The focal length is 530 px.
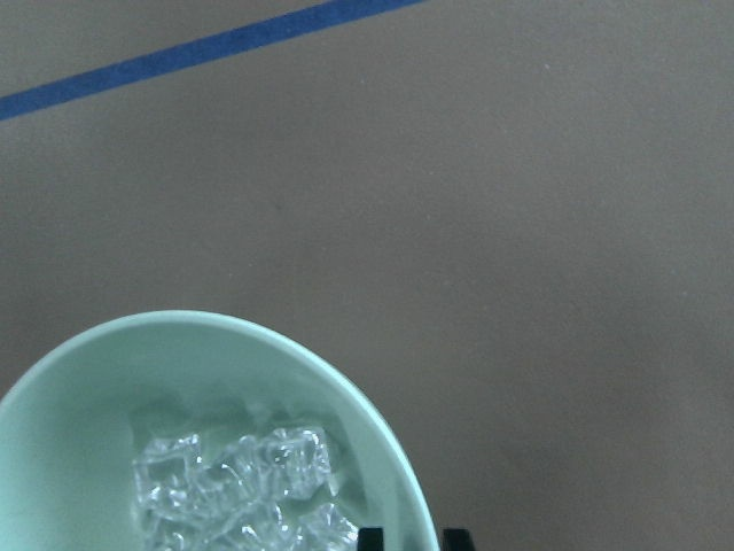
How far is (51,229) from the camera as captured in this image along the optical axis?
8.45 inches

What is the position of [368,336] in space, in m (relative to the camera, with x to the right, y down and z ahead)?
(0.000, 0.022, 0.186)

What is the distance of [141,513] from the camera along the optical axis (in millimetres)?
184

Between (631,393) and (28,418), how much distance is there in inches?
7.59

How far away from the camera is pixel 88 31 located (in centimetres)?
21.9

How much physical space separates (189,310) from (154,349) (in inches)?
1.01

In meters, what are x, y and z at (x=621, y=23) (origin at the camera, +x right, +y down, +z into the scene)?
(0.085, -0.084, 0.177)

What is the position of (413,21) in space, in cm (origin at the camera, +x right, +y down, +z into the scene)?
(1.6, -9.1, 19.1)

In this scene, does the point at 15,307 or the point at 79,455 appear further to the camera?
the point at 15,307

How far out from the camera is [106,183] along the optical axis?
0.21 meters

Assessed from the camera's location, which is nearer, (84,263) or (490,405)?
(490,405)

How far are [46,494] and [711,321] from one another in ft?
0.72

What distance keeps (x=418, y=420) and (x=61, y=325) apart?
0.475ft

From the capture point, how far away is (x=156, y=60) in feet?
0.69

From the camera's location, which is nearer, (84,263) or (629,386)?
(629,386)

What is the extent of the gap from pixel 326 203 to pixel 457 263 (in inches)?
2.04

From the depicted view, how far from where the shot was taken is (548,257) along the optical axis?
0.18 metres

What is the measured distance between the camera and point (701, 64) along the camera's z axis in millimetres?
171

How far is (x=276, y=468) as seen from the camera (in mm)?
181

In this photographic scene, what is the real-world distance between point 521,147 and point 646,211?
0.148ft

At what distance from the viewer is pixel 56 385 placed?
17.1 cm
